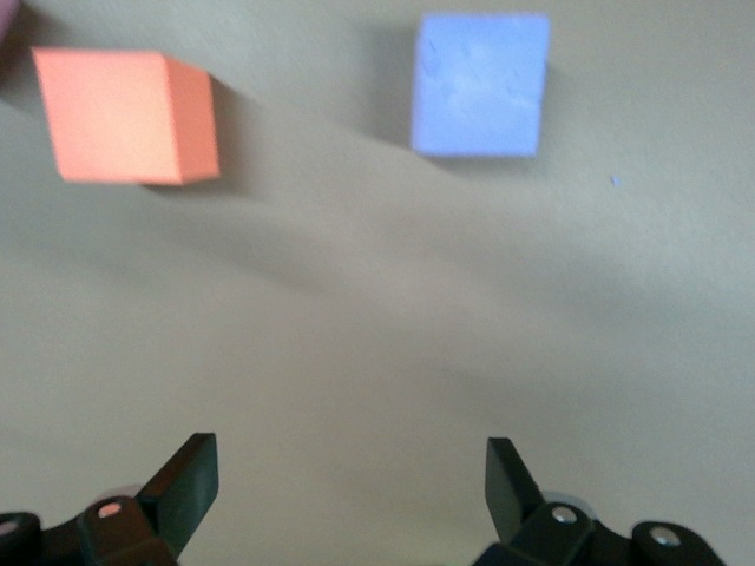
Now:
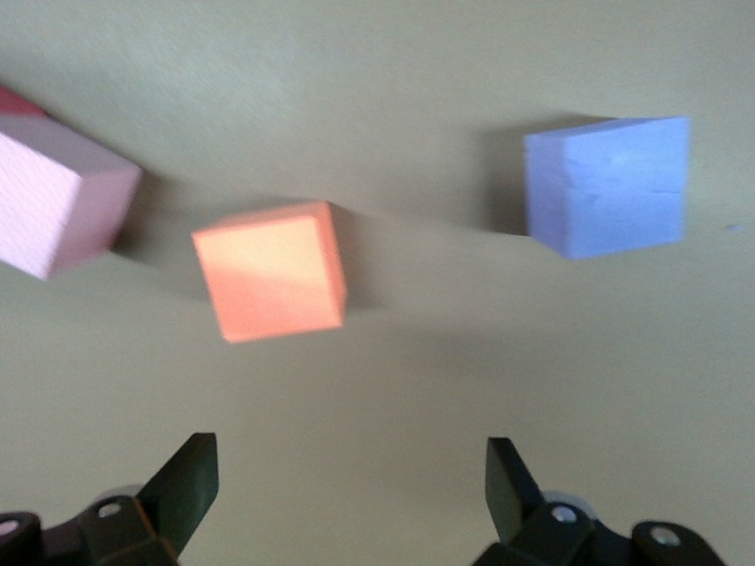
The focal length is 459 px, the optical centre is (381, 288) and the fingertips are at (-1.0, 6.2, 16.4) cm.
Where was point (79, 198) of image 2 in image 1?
out of view
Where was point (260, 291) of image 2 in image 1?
[97, 125]
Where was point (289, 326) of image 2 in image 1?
[126, 171]
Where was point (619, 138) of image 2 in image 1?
[480, 30]
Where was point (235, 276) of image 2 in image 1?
[73, 103]
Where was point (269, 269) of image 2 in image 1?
[111, 104]
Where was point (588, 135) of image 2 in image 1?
[448, 20]
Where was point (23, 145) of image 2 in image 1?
out of view
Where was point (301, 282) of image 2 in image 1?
[142, 123]
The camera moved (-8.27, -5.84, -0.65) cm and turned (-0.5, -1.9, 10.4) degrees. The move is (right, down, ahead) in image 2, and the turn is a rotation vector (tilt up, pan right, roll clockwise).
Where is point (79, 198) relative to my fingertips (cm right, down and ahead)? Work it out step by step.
Match in image 1: out of view, so can't triangulate
Estimated depth ≈ 22.3 cm
Right of the camera = (x − centre x) × depth ÷ focal length = (79 − 381) × 22.3 ÷ 459 = -14.7 cm
Down from the camera = (y − centre y) × depth ÷ focal length = (198 − 288) × 22.3 ÷ 459 = -4.4 cm
Offset = (right, down, depth) − fingertips = (-14.7, -4.4, 22.3) − (-1.0, 6.2, 16.4) = (-13.7, -10.6, 5.9) cm
Between the fingers? no
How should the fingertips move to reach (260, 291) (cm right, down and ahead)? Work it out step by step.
Match in image 1: (97, 125)
Lens distortion: small
With the camera's turn undone = (97, 125) rotated by (0.5, 1.9, -10.4) degrees = (92, 176)
Disparity in x = 92 − 260 = -168 px
Pixels from centre = 92 − 381 = -289 px
Depth = (focal length × move right − pixels from centre × move ahead) ÷ disparity = (459 × (-8.27) − (-289) × (-0.65)) ÷ (-168) = (-3795.93 − 187.85) ÷ (-168) = -3983.78 ÷ (-168) = 23.7 cm
Right of the camera = (x − centre x) × depth ÷ focal length = (260 − 381) × 23.7 ÷ 459 = -6.2 cm
Down from the camera = (y − centre y) × depth ÷ focal length = (291 − 288) × 23.7 ÷ 459 = 0.2 cm
Offset = (right, down, depth) − fingertips = (-6.2, 0.2, 23.7) − (-1.0, 6.2, 16.4) = (-5.2, -6.0, 7.3) cm
Between the fingers? no
